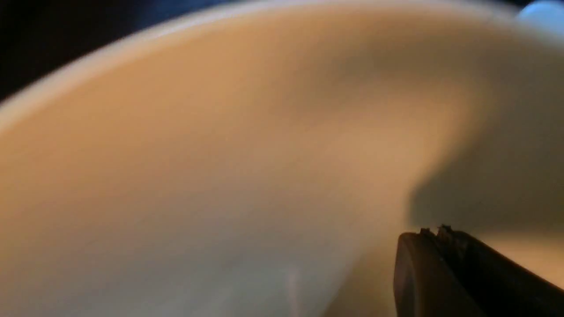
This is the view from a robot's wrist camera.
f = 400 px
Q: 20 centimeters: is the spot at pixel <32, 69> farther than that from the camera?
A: No.
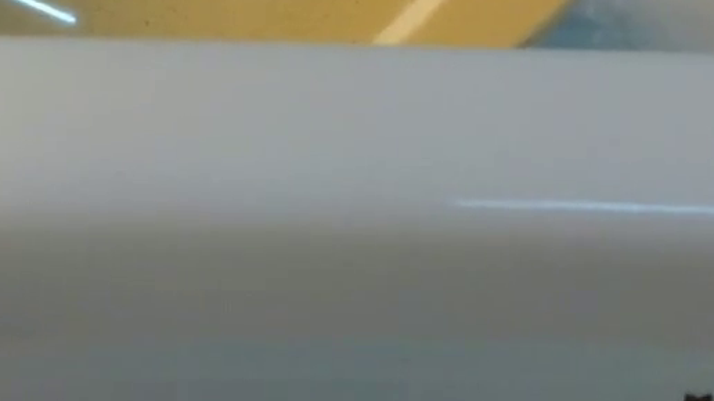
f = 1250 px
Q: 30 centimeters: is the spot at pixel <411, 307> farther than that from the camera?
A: No.
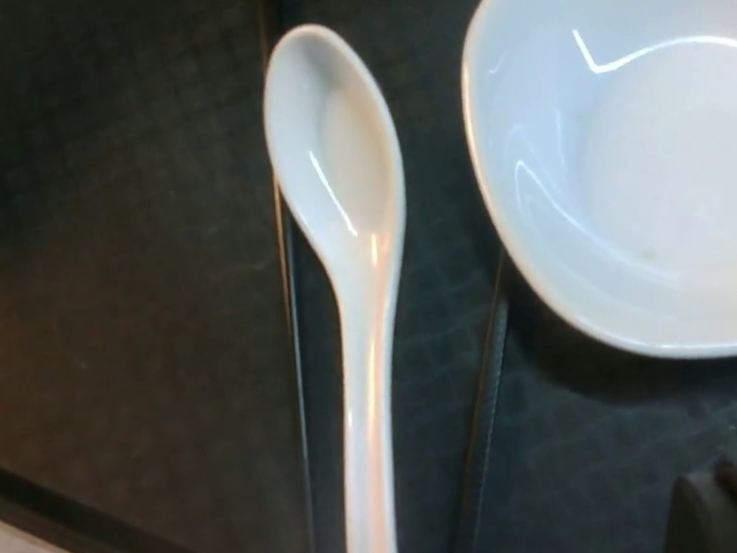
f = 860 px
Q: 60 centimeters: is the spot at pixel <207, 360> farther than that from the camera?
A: No.
